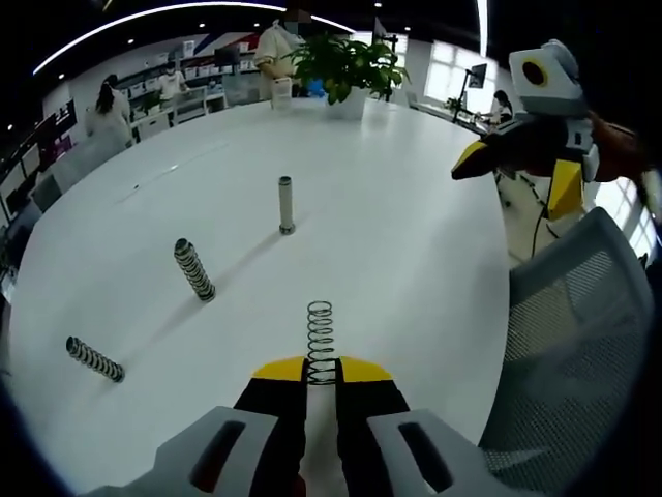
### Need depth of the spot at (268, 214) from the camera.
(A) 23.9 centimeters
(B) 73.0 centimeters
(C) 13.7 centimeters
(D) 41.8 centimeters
A

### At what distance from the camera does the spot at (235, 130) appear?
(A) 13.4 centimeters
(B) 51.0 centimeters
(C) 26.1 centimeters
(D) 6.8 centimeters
B

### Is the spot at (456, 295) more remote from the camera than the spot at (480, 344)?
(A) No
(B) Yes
B

